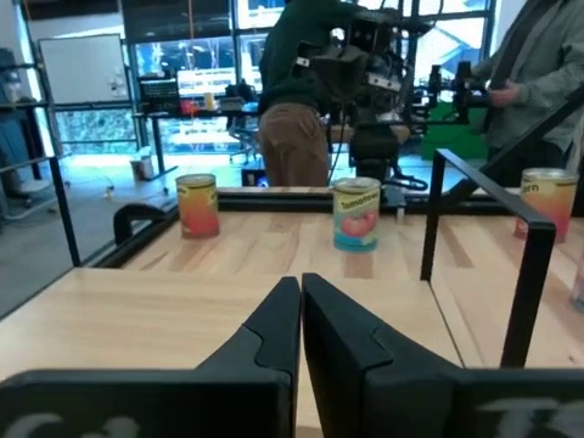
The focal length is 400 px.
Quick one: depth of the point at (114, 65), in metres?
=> Depth: 3.882 m.
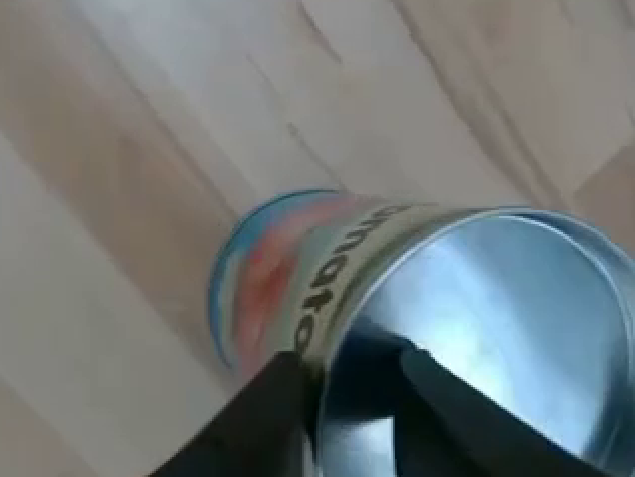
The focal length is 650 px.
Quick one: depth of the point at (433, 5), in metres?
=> Depth: 0.200 m.
